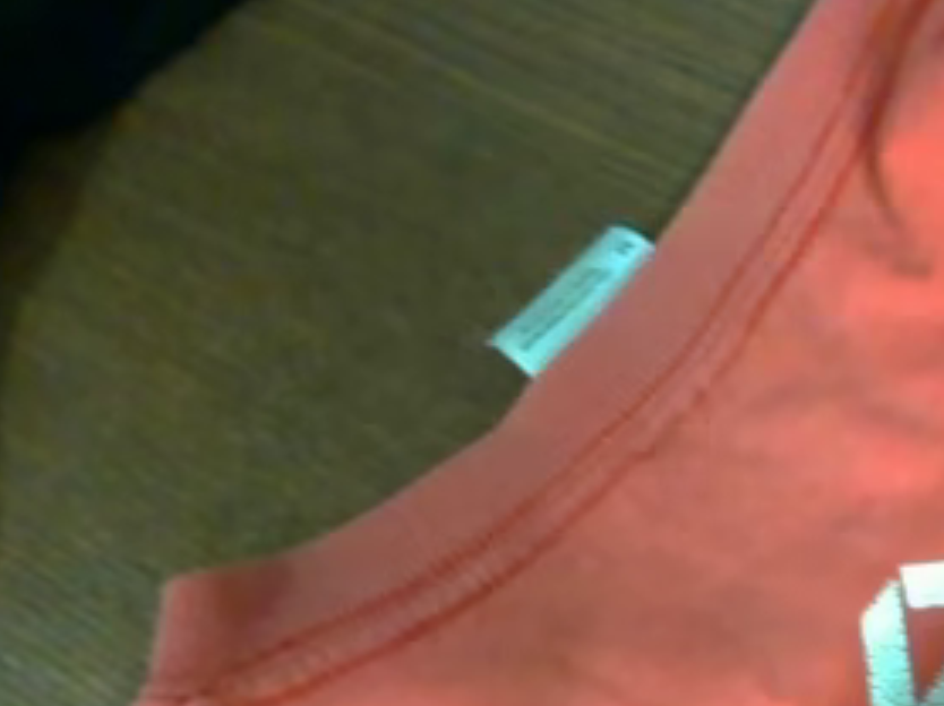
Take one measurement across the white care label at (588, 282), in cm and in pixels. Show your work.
True size ≈ 3.2 cm
Opposite edges: (514, 358), (636, 235)
Apparent size = √((636 - 514)² + (358 - 235)²) = 173 px
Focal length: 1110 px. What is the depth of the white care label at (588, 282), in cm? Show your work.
Distance = focal length · true size / apparent size = 1110 · 3.2 / 173 = 20.5 cm
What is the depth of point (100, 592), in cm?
18.7
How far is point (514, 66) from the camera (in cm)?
21.7
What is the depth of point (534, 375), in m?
0.186
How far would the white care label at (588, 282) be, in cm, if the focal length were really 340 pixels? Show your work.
Distance = focal length · true size / apparent size = 340 · 3.2 / 173 = 6.3 cm
